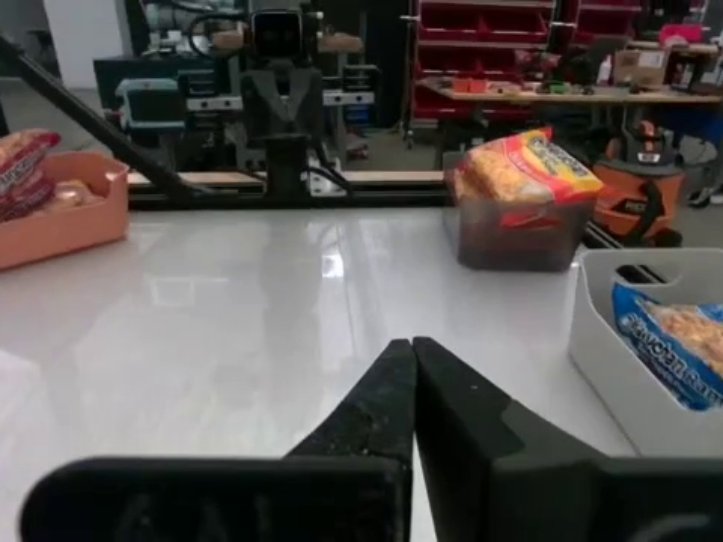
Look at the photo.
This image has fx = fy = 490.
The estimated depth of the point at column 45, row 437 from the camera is 29.8 centimetres.
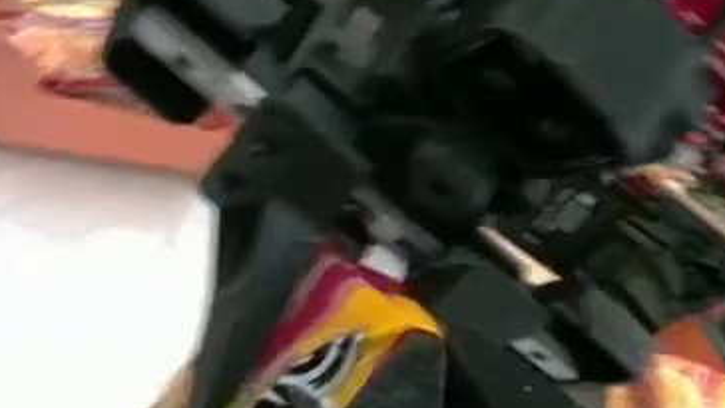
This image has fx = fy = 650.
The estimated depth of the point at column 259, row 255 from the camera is 15.3 centimetres.
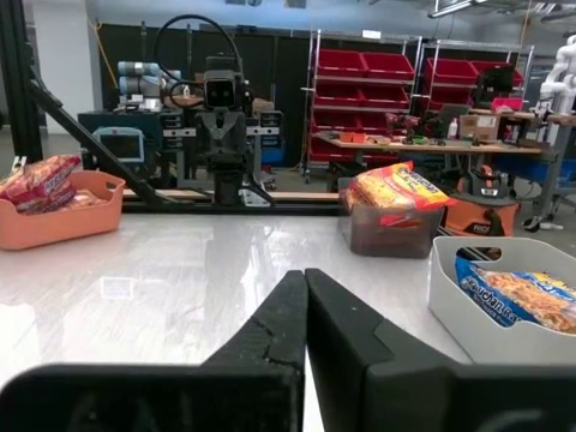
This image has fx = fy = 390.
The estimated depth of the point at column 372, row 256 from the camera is 59.9 centimetres.
